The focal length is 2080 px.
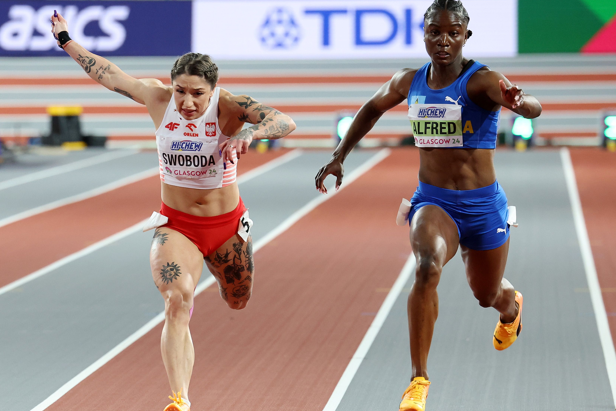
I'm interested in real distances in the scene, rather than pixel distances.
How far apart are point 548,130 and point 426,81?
44.6 meters

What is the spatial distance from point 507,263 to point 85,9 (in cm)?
2687

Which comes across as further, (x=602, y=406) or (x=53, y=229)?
(x=53, y=229)

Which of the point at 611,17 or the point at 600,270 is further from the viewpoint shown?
the point at 611,17

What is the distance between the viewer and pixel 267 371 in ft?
51.4

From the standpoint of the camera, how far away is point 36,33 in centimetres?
5055

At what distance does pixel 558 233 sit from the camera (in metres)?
28.3

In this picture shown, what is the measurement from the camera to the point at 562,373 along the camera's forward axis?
15301 millimetres

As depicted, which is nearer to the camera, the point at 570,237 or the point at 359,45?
the point at 570,237

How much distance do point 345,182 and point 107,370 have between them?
24.5m

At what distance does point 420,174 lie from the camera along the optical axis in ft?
39.4

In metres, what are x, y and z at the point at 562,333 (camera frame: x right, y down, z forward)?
(2.17, 1.09, 17.75)

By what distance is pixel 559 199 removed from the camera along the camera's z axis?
3479 centimetres

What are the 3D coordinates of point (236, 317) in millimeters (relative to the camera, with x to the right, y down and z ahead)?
(-671, 1043, 19429)

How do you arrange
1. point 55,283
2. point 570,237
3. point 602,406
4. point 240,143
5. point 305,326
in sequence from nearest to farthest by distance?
point 240,143 < point 602,406 < point 305,326 < point 55,283 < point 570,237

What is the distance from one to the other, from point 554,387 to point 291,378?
1977mm

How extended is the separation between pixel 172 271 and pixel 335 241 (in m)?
16.5

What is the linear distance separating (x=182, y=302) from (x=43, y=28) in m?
40.0

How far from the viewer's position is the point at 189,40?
50460mm

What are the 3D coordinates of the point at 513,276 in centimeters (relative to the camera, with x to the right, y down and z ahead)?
(225, 77, 2277)

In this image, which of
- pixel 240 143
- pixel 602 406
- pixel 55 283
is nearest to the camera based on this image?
pixel 240 143

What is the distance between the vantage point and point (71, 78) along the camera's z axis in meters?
58.5

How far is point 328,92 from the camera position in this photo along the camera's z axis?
57.6 metres
